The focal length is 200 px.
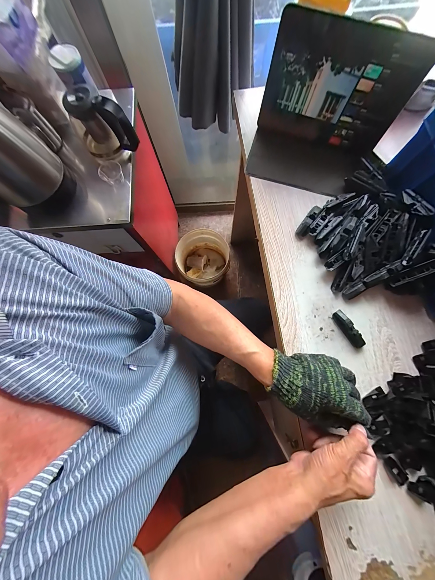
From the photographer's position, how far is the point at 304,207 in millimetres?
420

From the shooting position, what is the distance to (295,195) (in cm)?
43.2

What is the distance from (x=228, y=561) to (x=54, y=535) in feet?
0.665

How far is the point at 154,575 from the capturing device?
0.229 m

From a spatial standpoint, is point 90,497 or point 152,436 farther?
point 152,436

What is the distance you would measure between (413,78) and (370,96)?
57 mm

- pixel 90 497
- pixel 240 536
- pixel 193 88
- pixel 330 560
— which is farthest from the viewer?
pixel 193 88

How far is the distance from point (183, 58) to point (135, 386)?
72.0 centimetres

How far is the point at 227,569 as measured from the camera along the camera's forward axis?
0.225 m

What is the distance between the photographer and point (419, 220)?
1.173 ft

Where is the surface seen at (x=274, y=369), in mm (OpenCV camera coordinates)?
(90, 125, 315)

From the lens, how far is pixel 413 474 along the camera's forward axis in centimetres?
32.0

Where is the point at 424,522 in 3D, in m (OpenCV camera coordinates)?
(0.322, 0.363, 0.311)

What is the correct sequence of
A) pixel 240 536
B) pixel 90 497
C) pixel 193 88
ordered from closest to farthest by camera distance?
1. pixel 90 497
2. pixel 240 536
3. pixel 193 88

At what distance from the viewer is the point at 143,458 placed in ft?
0.773

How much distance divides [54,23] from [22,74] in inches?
12.90

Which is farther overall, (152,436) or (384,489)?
(384,489)

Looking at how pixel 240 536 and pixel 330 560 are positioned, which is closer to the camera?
pixel 240 536

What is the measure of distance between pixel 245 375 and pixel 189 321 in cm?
82.2

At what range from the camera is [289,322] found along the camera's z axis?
38.1 cm

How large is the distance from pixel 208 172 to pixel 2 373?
49.56 inches

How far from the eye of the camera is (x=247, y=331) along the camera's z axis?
0.352 m

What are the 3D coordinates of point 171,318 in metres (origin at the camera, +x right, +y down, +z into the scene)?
(-0.083, 0.051, 0.361)
